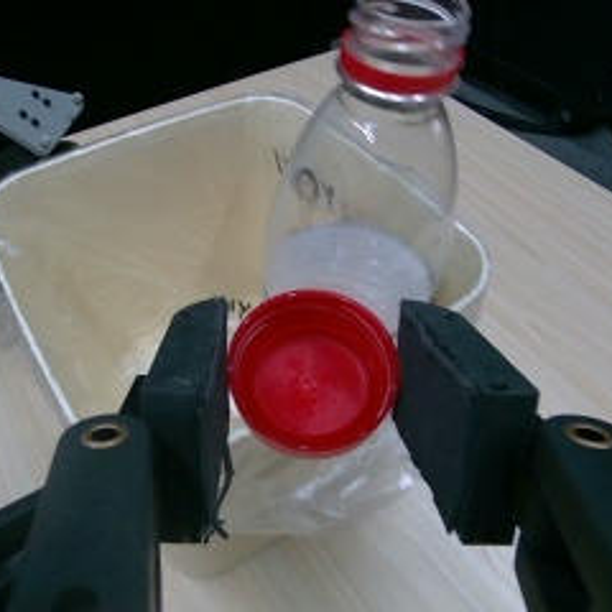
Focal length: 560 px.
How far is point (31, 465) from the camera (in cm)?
30.0
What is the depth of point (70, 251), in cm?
26.7
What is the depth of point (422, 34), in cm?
13.8
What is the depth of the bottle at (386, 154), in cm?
17.0
